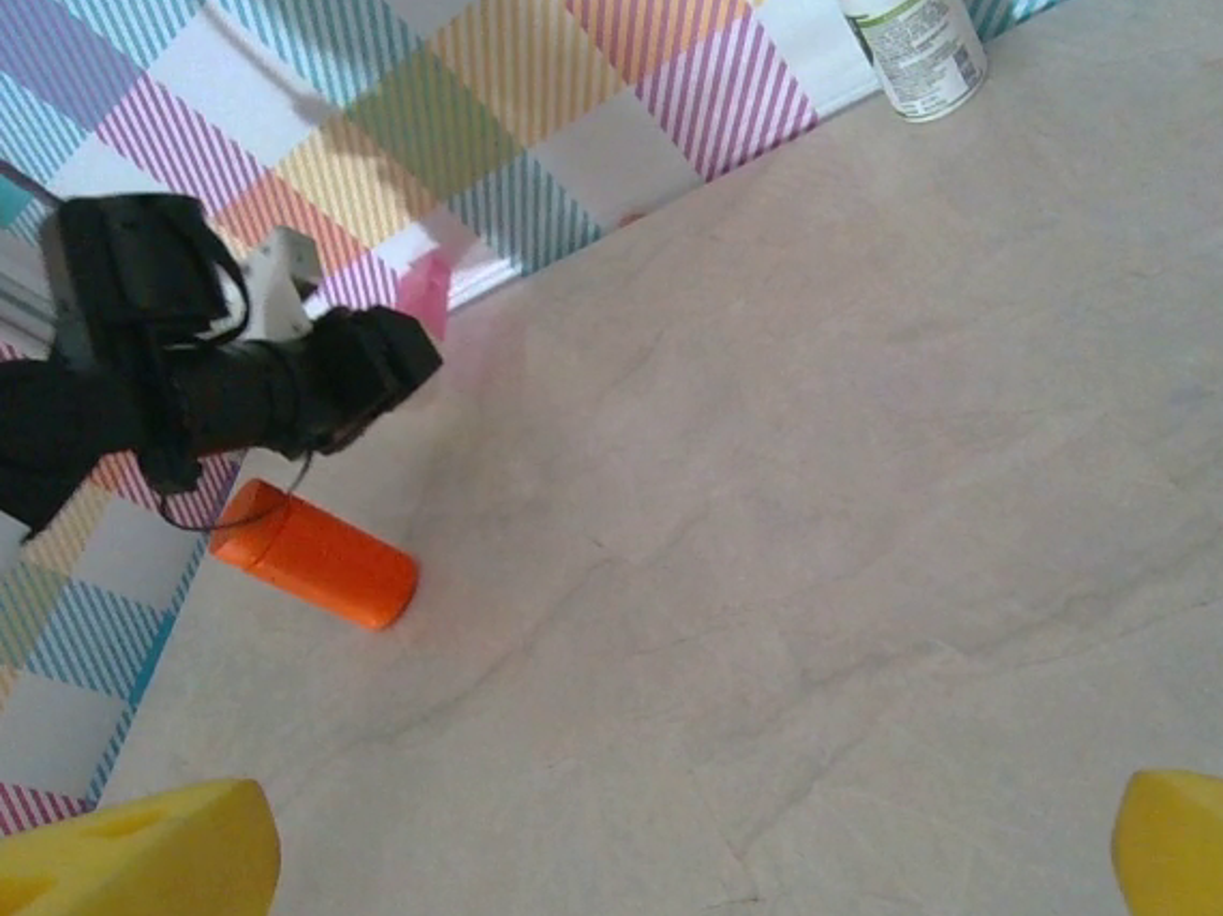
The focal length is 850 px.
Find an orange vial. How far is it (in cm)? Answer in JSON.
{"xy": [280, 537], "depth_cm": 46.6}
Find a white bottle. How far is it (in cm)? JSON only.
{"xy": [917, 37], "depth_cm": 40.4}
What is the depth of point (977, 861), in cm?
26.6
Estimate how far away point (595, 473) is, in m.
0.478
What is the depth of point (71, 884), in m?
0.068
